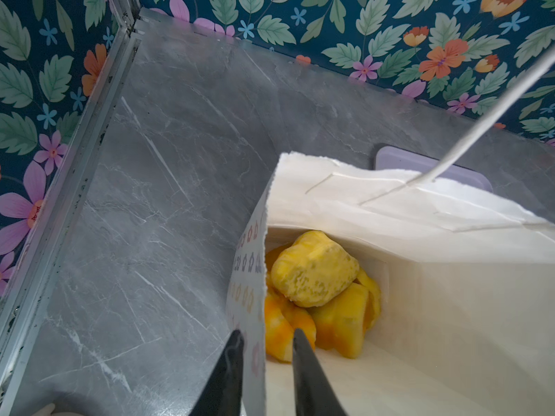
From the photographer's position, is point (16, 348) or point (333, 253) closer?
point (333, 253)

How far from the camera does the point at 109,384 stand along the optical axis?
276mm

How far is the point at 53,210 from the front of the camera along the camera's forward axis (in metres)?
0.339

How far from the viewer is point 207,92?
407 millimetres

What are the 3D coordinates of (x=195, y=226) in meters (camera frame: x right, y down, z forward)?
(-0.124, 0.027, 0.346)

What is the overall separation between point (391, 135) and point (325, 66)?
0.643ft

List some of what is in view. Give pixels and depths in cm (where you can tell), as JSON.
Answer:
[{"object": "crumbed roll", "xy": [314, 273], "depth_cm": 24.0}, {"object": "white cord handles", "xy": [463, 141]}]

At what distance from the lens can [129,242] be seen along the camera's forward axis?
31.9cm

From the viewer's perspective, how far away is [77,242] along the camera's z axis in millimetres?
304

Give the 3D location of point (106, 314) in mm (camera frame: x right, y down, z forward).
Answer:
(-222, 129, 292)

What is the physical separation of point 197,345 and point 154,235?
0.154 metres

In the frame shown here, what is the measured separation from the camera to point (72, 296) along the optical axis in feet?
0.944

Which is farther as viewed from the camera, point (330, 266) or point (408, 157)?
point (408, 157)

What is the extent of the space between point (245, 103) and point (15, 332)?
44.8 cm

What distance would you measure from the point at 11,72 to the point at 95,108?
11.9 cm

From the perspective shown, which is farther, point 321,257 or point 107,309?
point 107,309

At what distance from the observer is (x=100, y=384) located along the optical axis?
0.274 meters

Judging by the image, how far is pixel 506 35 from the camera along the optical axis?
1.363 feet
